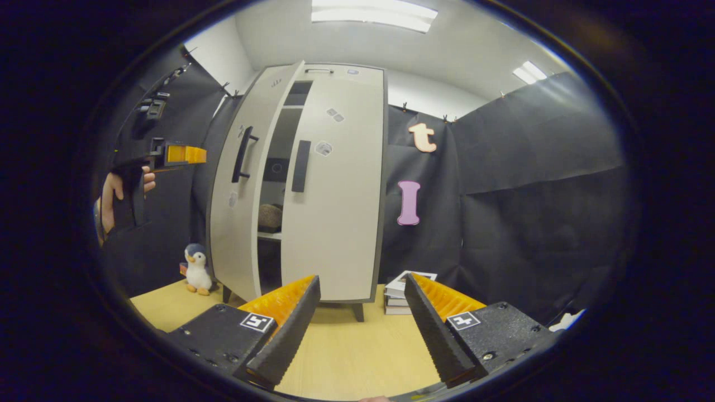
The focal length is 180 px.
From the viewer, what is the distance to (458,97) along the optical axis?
1.420 m

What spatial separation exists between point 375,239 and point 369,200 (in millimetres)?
125

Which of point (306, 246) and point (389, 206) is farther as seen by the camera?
point (389, 206)

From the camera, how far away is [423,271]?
1.087m

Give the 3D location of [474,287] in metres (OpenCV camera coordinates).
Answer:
(0.807, 0.648, 0.928)

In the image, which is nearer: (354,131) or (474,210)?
(354,131)

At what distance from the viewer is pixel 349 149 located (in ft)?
1.577

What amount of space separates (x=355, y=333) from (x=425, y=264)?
836 mm

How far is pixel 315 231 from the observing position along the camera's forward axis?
17.51 inches

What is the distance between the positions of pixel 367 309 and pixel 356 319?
0.089 metres

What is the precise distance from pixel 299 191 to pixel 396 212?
75.1cm

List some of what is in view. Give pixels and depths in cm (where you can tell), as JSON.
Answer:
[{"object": "black bar handle", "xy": [239, 161]}, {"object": "tall pale grey shoe cabinet", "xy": [357, 84], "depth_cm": 51.8}, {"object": "light wood floor", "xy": [352, 357]}]

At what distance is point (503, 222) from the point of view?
82.9cm

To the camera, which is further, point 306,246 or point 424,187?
point 424,187

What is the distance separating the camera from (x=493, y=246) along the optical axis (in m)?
0.873

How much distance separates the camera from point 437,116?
1259 millimetres

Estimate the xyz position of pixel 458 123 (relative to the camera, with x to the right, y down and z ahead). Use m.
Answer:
(0.817, -0.758, 1.148)

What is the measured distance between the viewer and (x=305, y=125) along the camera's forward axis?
0.456 m
